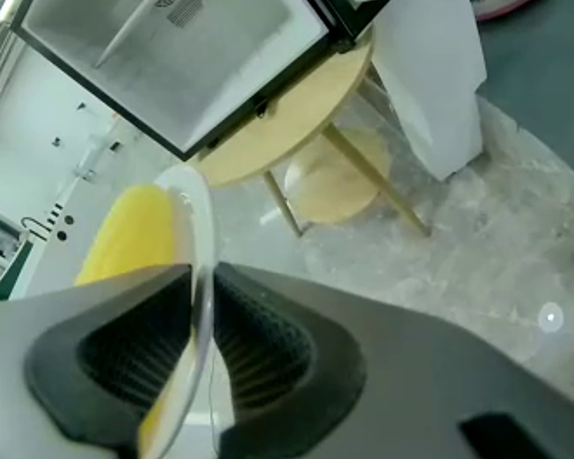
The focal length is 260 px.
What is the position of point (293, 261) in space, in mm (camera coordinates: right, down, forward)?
(27, 138, 1192)

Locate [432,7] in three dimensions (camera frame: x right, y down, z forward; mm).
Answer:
(343, -419, 420)

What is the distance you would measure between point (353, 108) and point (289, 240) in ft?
2.436

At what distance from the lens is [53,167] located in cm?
367.9

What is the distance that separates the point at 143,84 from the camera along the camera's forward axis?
461 millimetres

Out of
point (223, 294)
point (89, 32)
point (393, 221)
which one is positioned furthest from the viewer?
point (393, 221)

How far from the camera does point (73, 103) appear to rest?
9.555ft

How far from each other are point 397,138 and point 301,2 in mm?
897

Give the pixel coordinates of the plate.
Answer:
(195,226)

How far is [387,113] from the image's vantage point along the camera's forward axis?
3.562 feet

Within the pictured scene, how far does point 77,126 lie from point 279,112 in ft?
15.161

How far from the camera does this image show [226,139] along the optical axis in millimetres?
526

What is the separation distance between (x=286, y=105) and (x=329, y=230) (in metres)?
0.755

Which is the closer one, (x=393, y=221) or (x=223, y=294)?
(x=223, y=294)

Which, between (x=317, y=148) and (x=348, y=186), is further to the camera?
(x=317, y=148)

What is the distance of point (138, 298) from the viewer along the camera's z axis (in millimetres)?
77

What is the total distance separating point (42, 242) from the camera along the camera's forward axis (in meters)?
1.829

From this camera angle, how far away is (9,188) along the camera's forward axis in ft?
10.292
